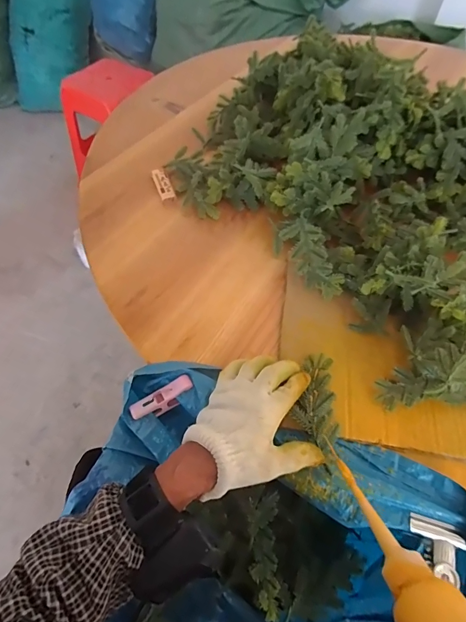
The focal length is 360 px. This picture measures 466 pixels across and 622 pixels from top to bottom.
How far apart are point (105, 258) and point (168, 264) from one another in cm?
8.6

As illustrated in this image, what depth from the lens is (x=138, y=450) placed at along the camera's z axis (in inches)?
16.42

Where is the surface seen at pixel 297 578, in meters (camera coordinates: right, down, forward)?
(0.068, 0.283, 0.382)

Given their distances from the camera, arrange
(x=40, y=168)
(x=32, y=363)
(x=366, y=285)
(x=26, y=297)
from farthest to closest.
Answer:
(x=40, y=168) → (x=26, y=297) → (x=32, y=363) → (x=366, y=285)

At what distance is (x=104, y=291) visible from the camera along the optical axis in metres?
0.46

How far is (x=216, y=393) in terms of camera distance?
0.37 meters

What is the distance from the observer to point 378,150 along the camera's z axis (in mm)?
542

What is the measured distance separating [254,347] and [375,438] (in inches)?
6.29

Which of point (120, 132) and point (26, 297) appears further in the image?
point (26, 297)

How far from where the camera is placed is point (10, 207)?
1.56m

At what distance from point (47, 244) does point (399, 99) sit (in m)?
1.44

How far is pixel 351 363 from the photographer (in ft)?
1.35

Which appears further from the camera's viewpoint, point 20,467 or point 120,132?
point 20,467

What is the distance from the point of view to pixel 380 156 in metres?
0.54

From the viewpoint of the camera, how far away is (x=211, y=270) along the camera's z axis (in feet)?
1.61

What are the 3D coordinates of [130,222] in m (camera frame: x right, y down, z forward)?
(-0.152, -0.131, 0.536)

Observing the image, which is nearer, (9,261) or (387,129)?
(387,129)

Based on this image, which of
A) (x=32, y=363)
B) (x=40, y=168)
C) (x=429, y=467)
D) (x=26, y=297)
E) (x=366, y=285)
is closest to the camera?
(x=429, y=467)

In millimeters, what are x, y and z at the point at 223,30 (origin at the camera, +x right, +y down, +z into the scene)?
(-34, -1014, 1307)

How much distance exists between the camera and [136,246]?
0.51 m

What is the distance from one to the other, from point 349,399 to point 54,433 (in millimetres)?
989

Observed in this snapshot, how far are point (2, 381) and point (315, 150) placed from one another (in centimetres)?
117.1

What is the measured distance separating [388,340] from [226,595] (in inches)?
13.08
